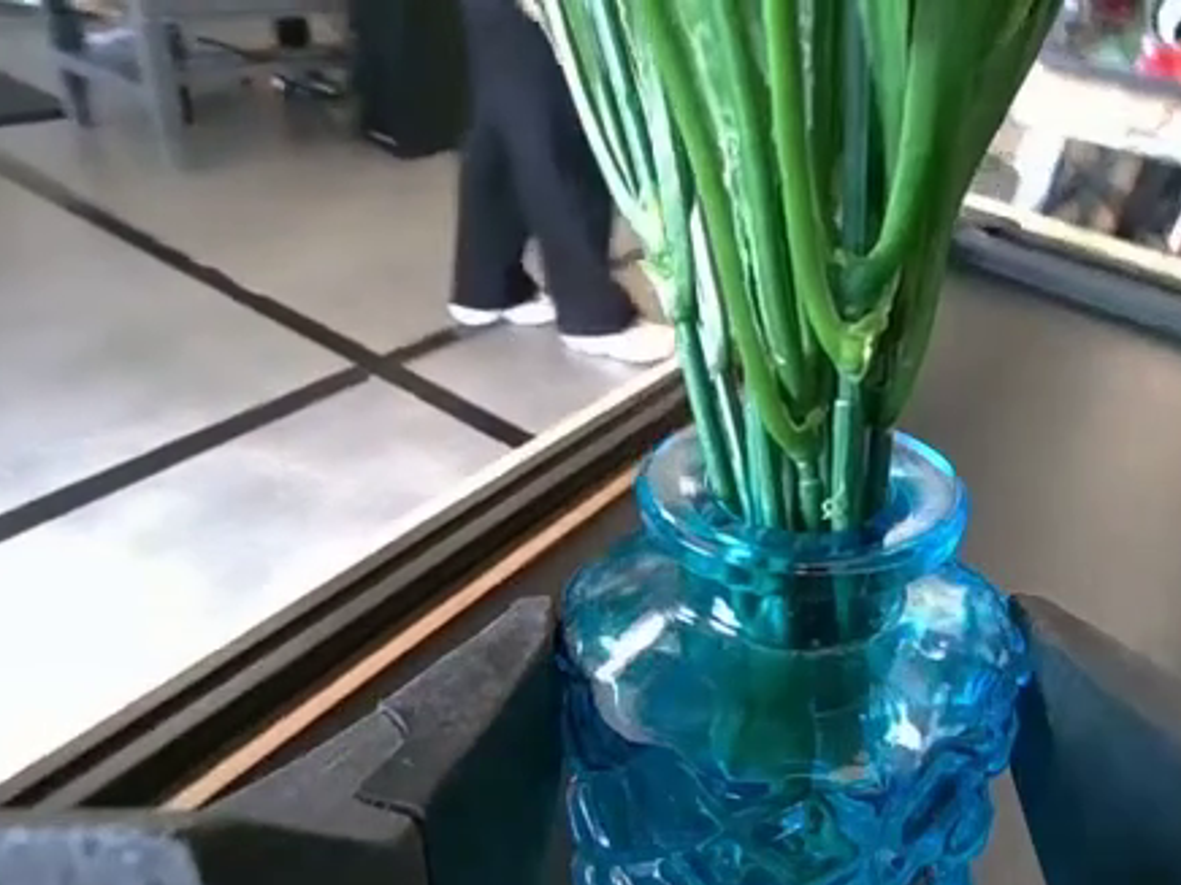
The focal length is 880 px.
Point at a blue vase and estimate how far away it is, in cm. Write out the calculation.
Location: (795, 664)
Edge pixels: (567, 703), (1011, 703)
Span in the image = 1011 - 567 = 444 px
Actual span ≈ 4.7 cm
Depth = focal length · actual span / span in the image = 880 · 4.7 / 444 = 9.3 cm
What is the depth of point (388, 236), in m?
2.738
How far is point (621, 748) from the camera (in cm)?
8.8
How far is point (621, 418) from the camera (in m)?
0.390
